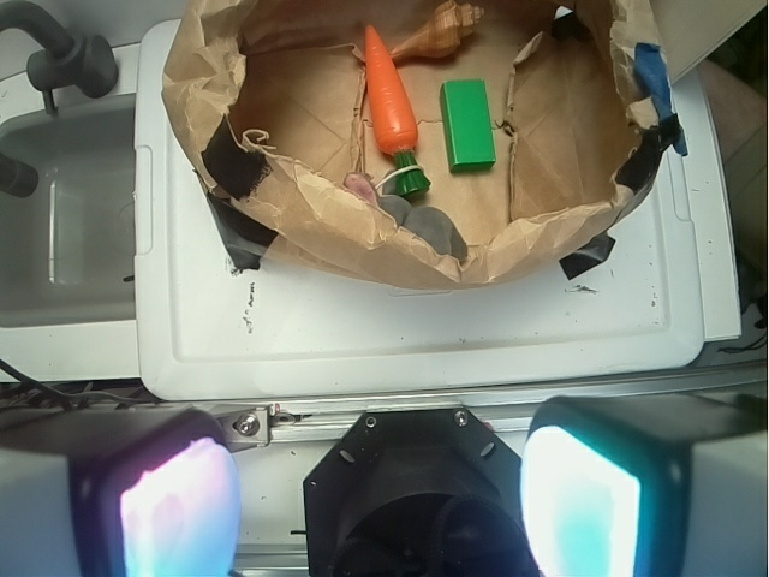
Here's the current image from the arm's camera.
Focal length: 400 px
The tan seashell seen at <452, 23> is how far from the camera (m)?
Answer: 0.263 m.
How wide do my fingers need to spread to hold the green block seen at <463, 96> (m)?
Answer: 0.032 m.
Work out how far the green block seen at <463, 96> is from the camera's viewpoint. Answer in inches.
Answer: 10.7 in.
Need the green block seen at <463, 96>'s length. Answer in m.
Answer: 0.063 m.
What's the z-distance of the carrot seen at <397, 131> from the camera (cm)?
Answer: 26.2 cm.
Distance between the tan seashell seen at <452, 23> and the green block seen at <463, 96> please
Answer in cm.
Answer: 5.0 cm.
